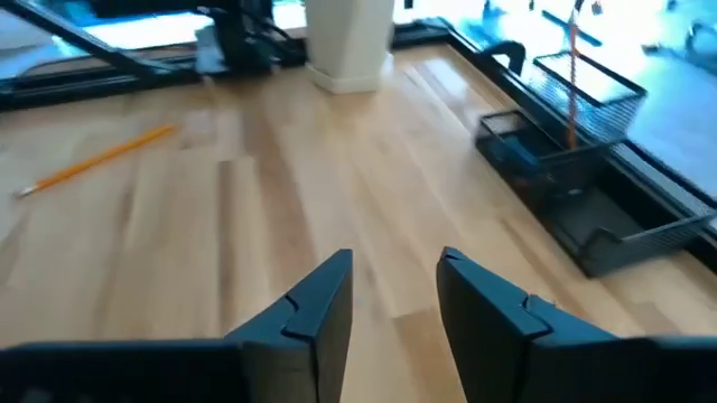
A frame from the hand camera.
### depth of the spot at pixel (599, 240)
about 293 mm

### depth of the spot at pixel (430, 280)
about 313 mm

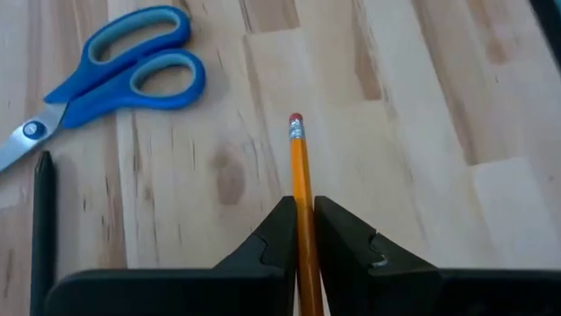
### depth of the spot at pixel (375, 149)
about 195 mm

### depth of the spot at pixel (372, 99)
about 199 mm

